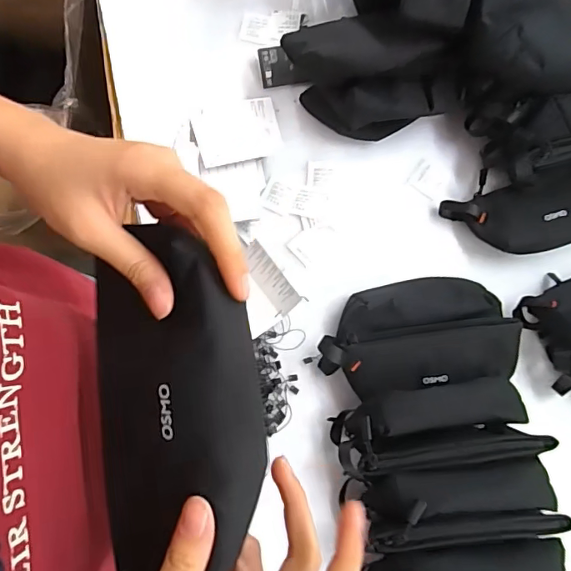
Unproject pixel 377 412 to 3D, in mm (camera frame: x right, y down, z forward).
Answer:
(95, 133, 508)

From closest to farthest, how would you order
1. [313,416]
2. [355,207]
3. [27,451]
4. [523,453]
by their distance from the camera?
[27,451] → [523,453] → [313,416] → [355,207]

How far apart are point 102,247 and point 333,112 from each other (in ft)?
1.421

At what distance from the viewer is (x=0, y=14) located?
987 millimetres

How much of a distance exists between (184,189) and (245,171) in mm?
386

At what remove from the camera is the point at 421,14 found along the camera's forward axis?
0.534 m

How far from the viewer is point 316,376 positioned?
0.566 metres

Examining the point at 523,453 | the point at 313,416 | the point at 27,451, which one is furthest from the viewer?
the point at 313,416

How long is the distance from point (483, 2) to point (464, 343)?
368 millimetres

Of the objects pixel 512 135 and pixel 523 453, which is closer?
pixel 523 453

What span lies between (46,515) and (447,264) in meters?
0.522

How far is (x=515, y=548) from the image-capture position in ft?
1.574

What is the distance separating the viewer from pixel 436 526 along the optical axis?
46.7 centimetres

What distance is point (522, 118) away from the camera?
0.576 metres

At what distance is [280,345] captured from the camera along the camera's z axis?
1.858 ft

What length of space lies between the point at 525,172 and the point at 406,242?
0.501 ft

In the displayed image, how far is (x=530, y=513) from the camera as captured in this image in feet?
1.581

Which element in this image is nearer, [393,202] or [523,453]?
[523,453]

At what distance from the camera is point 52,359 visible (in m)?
0.258

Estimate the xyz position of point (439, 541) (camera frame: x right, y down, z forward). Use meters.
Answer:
(0.147, 0.245, 0.468)

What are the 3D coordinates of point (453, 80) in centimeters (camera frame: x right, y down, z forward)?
(19.9, -24.4, 57.9)

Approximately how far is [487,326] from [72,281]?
0.430 metres

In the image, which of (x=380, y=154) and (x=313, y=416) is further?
(x=380, y=154)
